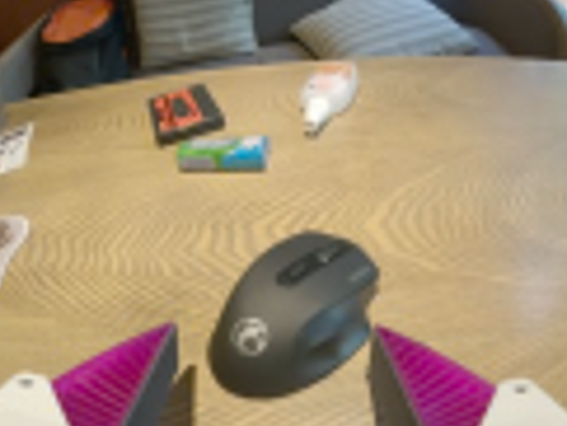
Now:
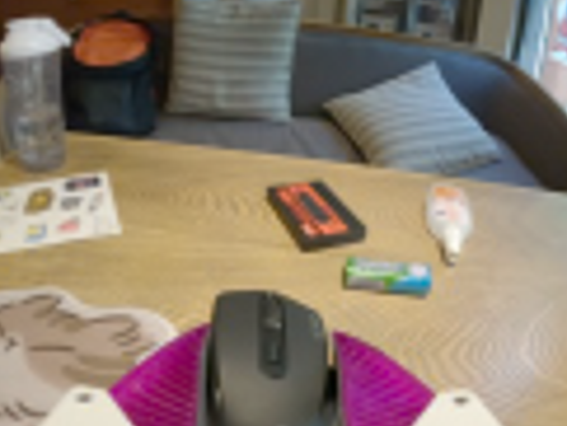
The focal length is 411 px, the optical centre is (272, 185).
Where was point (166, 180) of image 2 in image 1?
[75, 116]
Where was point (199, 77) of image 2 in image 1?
[162, 28]
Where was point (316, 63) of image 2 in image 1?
out of view
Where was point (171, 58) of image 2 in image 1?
[134, 18]
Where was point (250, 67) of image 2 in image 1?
[208, 8]
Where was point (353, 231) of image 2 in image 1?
[212, 120]
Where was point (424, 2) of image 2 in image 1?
out of view
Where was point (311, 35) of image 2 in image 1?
out of view
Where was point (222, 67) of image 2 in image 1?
[182, 14]
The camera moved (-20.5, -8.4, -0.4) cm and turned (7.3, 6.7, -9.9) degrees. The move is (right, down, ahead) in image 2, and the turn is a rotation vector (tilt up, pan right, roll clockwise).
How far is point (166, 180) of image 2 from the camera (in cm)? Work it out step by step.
Same point in image 1: (75, 116)
Lens distortion: too large to triangulate
Estimated depth ≈ 55.3 cm
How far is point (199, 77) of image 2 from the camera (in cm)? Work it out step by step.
Same point in image 1: (162, 28)
Lens distortion: too large to triangulate
Estimated depth ≈ 135.0 cm
